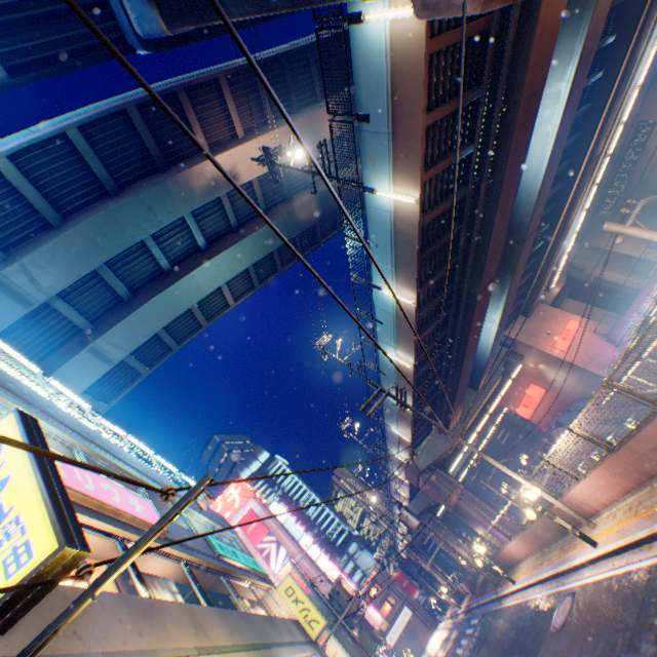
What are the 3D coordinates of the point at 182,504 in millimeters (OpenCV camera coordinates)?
(-1472, 1772, 3307)

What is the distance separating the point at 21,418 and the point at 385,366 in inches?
731

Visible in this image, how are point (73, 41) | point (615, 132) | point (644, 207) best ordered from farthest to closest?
1. point (644, 207)
2. point (615, 132)
3. point (73, 41)

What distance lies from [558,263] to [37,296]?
1712 inches

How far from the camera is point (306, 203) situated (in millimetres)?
26000

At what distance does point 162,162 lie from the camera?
1867 cm

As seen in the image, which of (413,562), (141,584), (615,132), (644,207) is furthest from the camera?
(413,562)

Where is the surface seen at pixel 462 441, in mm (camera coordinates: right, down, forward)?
(5795, 4907, 14211)

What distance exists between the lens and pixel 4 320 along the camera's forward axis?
15555mm

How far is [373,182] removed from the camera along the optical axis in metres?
12.6

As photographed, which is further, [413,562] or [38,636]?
[413,562]

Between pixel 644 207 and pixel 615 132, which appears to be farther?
pixel 644 207

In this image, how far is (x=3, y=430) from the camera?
441 centimetres

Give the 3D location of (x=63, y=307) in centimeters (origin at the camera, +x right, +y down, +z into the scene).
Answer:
(-1462, -116, 1809)

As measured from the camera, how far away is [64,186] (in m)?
16.4

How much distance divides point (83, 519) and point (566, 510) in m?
14.8

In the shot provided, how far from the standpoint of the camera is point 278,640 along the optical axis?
977 centimetres

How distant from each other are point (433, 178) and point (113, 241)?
1622 centimetres

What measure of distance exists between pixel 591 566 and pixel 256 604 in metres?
12.1

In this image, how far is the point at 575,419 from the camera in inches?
389

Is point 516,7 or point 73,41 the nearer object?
point 516,7

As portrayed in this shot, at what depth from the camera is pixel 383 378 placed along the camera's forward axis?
22.5 metres

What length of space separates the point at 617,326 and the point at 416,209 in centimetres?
3001
